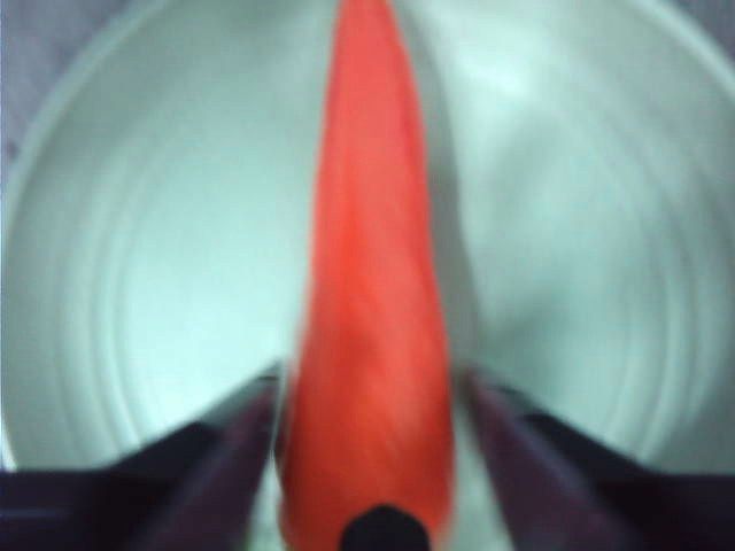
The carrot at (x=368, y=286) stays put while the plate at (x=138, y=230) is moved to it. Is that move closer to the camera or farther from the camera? closer
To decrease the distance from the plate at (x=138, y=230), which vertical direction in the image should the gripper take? up
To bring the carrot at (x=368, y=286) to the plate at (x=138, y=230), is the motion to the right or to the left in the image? left
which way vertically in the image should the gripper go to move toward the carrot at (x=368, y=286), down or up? up
